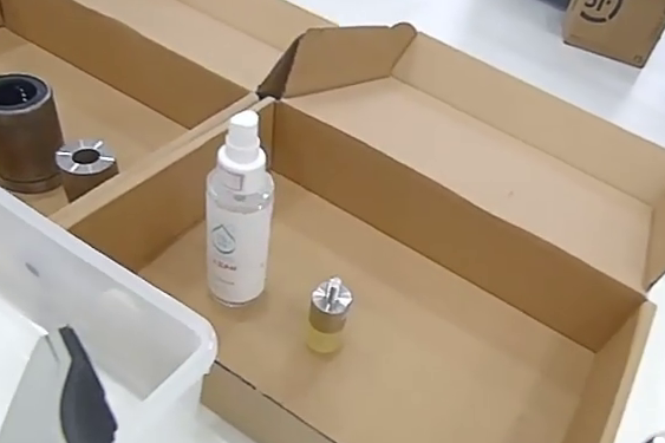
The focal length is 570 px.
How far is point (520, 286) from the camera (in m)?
0.424
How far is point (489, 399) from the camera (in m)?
0.379
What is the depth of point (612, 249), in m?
0.421
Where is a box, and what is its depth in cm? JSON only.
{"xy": [619, 13], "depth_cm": 214.0}
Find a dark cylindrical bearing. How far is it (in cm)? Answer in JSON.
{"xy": [15, 108], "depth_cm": 36.9}
